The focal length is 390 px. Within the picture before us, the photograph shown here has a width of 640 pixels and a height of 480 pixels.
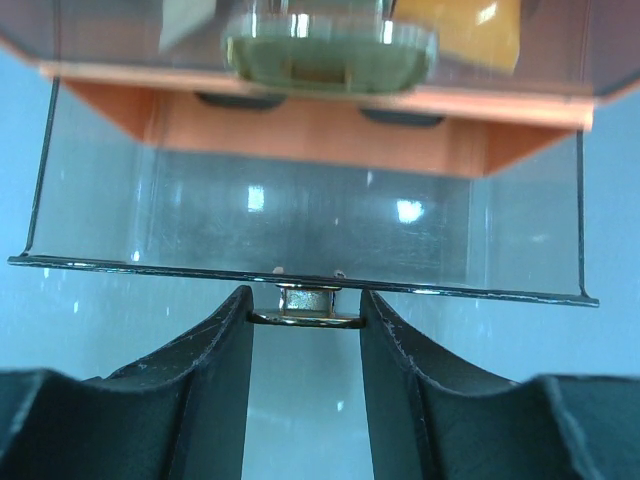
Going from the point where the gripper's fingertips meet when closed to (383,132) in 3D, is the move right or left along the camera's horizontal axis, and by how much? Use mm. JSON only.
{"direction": "right", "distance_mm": 34}

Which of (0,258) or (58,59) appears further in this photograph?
(0,258)

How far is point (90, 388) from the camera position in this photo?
1.29 inches

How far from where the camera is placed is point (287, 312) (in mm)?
119

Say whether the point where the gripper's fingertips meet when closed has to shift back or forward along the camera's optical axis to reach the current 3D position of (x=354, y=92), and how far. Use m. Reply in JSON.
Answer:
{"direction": "back", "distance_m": 0.064}

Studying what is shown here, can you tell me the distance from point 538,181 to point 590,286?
57 millimetres

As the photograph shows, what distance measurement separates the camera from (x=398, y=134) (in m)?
0.18

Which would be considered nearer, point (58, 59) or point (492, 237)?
point (58, 59)

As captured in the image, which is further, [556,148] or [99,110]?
[556,148]

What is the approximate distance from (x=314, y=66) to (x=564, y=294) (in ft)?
0.57

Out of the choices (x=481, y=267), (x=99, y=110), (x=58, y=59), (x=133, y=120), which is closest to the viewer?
(x=58, y=59)

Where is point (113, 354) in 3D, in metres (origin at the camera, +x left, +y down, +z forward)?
(0.094, 0.051, 0.177)

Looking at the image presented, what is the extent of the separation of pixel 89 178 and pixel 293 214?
0.318 feet

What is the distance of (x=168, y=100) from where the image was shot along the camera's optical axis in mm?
181

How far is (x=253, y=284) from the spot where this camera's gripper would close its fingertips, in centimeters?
3.7

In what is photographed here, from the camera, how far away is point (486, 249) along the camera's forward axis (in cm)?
18.7

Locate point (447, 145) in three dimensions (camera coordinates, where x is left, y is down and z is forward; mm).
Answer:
(-60, -46, 185)

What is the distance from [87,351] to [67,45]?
0.13 m

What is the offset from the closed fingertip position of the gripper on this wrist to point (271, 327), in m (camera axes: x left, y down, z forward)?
(0.016, 0.015, 0.013)

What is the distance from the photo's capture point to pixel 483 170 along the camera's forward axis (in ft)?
0.61

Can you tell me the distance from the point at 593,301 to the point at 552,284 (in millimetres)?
22

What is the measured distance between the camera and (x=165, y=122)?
182mm

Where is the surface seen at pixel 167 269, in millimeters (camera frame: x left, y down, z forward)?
(70, 12, 180)

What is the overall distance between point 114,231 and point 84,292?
0.102ft

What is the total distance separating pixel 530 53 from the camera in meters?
0.10

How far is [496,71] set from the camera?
102mm

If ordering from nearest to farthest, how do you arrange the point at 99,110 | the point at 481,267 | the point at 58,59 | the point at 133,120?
1. the point at 58,59
2. the point at 99,110
3. the point at 133,120
4. the point at 481,267
